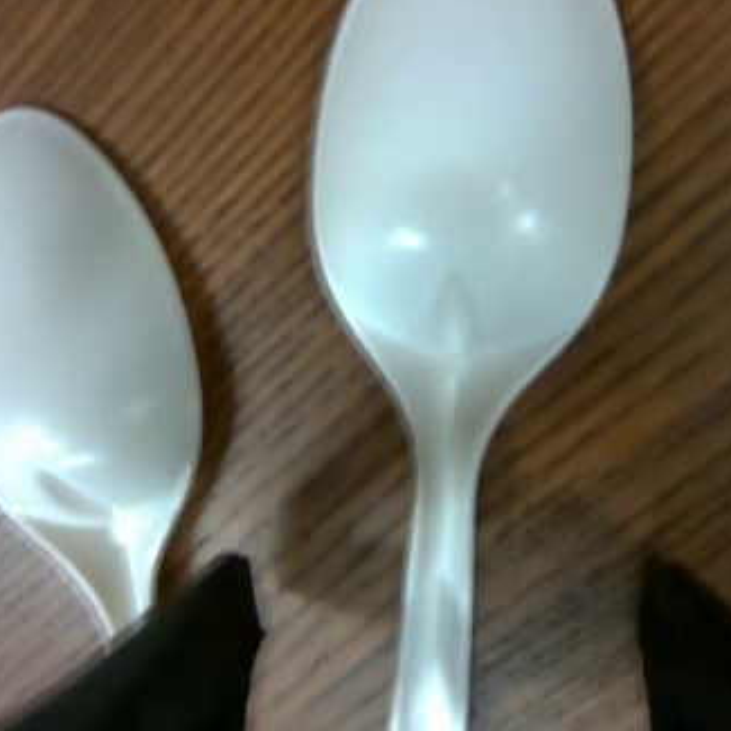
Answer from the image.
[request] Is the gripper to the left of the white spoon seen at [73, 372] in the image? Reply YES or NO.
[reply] NO
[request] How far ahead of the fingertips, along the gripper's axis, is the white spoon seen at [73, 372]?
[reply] approximately 0.014 m
